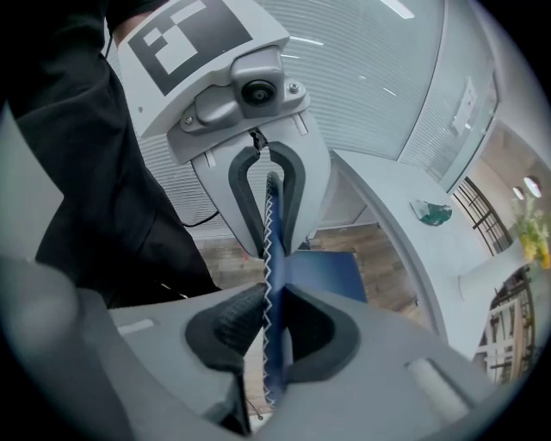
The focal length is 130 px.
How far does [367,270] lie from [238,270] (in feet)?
3.763

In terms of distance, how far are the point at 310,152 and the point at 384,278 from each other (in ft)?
4.704

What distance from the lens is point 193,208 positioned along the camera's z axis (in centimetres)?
82.3

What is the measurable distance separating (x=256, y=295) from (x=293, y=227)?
0.221 ft

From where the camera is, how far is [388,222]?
0.352 meters

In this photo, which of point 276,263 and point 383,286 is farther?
point 383,286

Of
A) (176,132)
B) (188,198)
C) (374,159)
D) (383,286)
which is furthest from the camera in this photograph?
(383,286)

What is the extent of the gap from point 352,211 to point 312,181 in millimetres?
1249

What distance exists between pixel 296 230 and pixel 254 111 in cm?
10.8

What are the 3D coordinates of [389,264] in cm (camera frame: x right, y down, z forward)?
(115.2, 45.3, 103.5)

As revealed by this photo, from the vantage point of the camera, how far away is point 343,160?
1.813 feet

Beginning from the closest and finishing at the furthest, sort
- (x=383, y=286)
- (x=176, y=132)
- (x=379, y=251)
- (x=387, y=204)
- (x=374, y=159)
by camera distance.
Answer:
(x=176, y=132)
(x=387, y=204)
(x=374, y=159)
(x=383, y=286)
(x=379, y=251)

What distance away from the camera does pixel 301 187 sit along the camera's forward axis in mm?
111

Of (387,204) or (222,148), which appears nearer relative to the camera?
(222,148)

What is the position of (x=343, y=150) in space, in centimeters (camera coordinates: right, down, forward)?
(37.9, -39.1, 62.8)

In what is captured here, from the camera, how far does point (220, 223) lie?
1012mm

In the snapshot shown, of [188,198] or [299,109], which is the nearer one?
[299,109]

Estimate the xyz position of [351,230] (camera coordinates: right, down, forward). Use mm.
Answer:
(815, 109, 1285)

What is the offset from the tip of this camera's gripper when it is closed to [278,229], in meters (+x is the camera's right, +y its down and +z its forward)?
(0.009, -0.045, 0.013)

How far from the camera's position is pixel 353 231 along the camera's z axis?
127.8 centimetres

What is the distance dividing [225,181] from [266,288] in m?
0.095

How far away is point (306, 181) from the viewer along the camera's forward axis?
0.109 m

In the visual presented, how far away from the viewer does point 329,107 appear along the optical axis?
0.454m

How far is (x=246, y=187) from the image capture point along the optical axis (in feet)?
0.404

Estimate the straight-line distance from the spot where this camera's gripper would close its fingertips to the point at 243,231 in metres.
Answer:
0.051

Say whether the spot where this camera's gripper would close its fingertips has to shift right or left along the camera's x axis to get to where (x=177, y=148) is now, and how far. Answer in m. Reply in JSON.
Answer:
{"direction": "left", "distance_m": 0.085}

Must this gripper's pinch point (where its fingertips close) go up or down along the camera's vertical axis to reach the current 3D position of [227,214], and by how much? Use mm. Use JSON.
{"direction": "up", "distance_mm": 59}
